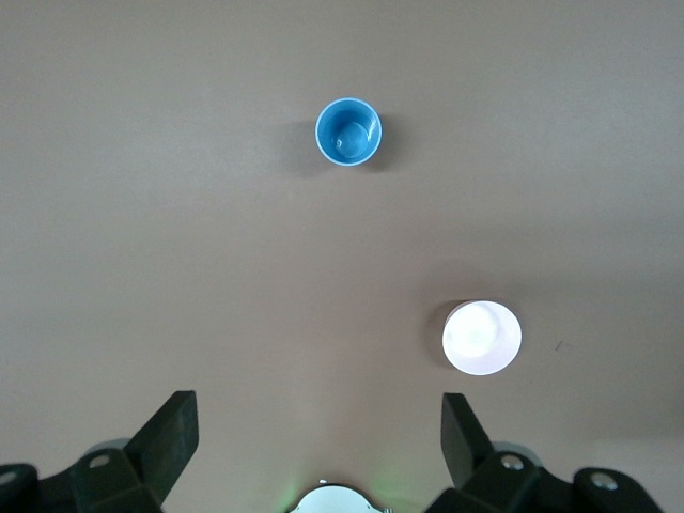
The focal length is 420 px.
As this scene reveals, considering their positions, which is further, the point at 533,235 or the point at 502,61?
the point at 533,235

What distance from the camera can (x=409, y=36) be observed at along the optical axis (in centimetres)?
58.2

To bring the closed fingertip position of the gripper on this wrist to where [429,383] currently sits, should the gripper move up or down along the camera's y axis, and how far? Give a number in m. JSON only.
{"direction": "down", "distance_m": 0.138}

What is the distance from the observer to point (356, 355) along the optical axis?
26.51 inches

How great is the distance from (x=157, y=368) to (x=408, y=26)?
0.661 m

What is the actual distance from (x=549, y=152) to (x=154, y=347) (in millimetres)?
693

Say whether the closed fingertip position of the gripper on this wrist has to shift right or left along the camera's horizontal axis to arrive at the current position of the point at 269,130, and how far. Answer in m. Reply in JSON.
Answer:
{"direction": "left", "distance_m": 0.102}

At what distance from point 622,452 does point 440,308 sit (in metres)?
0.400

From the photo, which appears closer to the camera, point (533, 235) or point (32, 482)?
point (32, 482)

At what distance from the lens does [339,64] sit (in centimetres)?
59.3

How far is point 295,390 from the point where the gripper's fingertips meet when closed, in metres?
0.551

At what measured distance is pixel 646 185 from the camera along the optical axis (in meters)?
0.606

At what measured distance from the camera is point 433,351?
66.7cm

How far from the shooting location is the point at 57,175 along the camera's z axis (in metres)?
0.638

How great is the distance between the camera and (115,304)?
67.3cm

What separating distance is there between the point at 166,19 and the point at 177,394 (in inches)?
24.69

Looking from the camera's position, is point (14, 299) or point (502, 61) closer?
point (502, 61)

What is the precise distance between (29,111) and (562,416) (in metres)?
0.969

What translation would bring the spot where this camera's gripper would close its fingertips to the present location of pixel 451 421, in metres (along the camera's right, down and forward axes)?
(0.045, -0.009, -0.028)

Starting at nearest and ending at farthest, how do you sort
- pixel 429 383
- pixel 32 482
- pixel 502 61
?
1. pixel 32 482
2. pixel 502 61
3. pixel 429 383

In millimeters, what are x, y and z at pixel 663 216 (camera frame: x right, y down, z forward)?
(475, -67, 613)

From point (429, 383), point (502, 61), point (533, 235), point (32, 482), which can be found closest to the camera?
point (32, 482)

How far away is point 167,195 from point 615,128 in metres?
0.672

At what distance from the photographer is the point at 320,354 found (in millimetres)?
675

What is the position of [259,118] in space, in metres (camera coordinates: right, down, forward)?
(-0.127, -0.211, 0.611)

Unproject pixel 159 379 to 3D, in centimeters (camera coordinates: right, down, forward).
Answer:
(-31.3, 20.1, 69.5)

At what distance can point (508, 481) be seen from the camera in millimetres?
98
